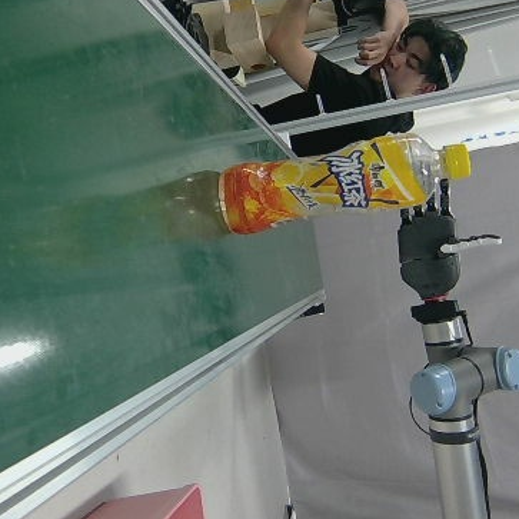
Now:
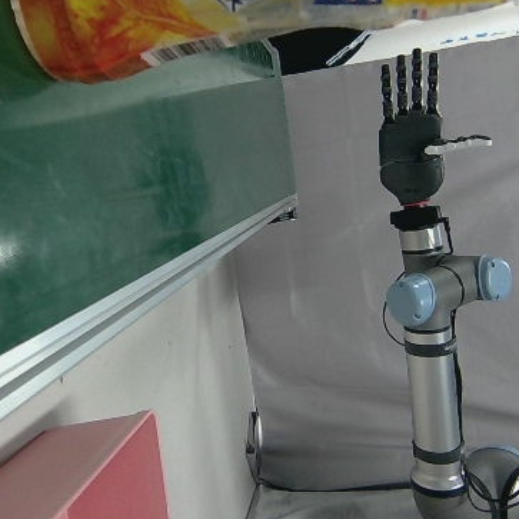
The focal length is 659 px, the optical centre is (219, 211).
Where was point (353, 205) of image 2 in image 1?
[379, 299]
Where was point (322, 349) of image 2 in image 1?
[354, 440]
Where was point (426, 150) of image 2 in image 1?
[442, 249]
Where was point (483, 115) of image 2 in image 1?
[497, 214]
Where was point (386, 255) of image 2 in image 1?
[411, 347]
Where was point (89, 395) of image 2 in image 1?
[139, 473]
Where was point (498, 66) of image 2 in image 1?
[508, 169]
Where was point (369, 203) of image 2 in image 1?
[394, 298]
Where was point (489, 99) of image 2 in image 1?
[502, 199]
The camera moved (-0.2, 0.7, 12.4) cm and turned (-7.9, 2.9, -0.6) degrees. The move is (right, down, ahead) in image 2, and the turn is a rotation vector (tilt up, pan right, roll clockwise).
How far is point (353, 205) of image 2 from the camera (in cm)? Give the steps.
Match in image 1: (379, 299)
Lens distortion: small
Without the rotation = (379, 299) rotated by (7.9, -2.9, 0.6) degrees = (342, 209)
Shift in x = 342 - 353 = -11 px
Pixels from centre = 342 - 219 = 123 px
Depth = (focal length * move right - pixels from centre * move ahead) / shift = (659 * (-0.2) - 123 * 12.4) / (-11) = (-131.8 - 1525.2) / (-11) = -1657 / (-11) = 150.6 cm
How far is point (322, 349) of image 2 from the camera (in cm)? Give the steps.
Match in image 1: (354, 440)
Lens distortion: small
Without the rotation = (354, 440) rotated by (7.9, -2.9, 0.6) degrees = (313, 342)
Shift in x = 313 - 322 = -9 px, too small to triangulate
Depth ~ 156.2 cm
